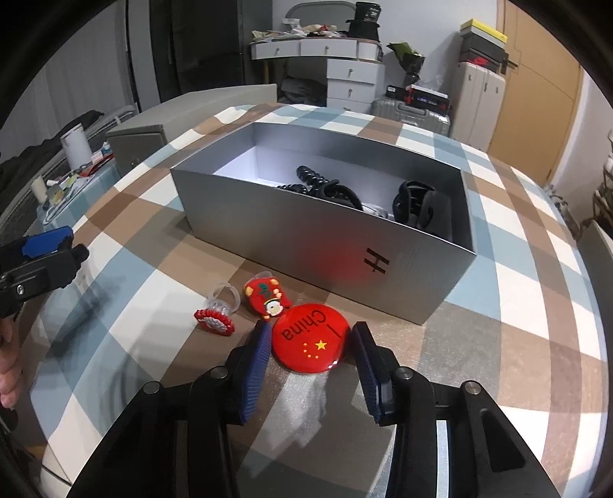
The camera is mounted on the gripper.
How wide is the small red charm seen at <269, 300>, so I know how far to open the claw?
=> ~0.019 metres
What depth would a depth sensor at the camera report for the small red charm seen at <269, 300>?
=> ~0.125 metres
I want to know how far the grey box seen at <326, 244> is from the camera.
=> ~0.117 metres
